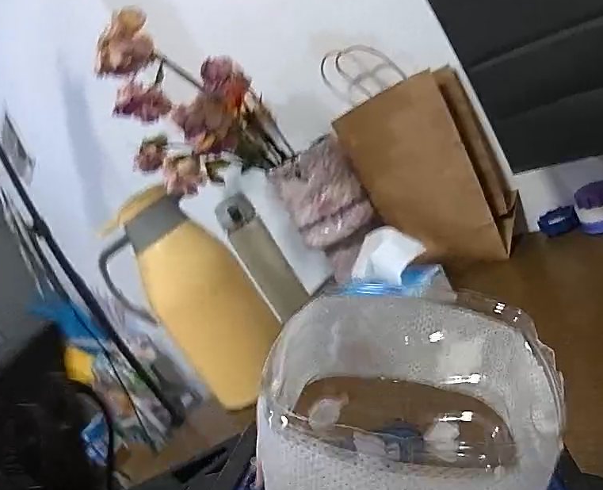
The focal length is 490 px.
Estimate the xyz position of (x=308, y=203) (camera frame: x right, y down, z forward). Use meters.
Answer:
(0.010, -0.063, 0.736)

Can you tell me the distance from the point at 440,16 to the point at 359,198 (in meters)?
0.34

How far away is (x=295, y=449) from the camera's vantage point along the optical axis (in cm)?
9.1

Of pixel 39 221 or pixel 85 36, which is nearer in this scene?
pixel 39 221

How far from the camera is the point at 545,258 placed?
53.6cm

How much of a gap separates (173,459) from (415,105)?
579 mm

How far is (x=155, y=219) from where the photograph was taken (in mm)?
619

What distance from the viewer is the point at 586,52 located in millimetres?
357

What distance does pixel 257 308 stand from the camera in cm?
65.2

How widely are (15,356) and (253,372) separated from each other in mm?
532

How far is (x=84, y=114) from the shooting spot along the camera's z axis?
135.5 centimetres

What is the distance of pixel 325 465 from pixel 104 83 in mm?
1317

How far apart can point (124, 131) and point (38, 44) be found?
559 millimetres

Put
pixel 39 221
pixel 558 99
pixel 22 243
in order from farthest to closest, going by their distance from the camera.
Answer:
pixel 22 243
pixel 39 221
pixel 558 99

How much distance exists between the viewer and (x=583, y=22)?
34.5 centimetres

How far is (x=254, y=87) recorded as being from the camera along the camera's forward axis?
2.766 feet

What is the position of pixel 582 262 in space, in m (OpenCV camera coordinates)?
(0.311, 0.014, 0.480)

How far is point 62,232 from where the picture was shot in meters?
2.11

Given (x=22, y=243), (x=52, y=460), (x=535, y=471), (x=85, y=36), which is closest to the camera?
(x=535, y=471)

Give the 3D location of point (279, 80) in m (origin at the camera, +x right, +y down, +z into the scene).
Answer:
(-0.045, -0.278, 0.796)

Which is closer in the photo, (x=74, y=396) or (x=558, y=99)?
(x=74, y=396)

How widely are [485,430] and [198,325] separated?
56.1 cm
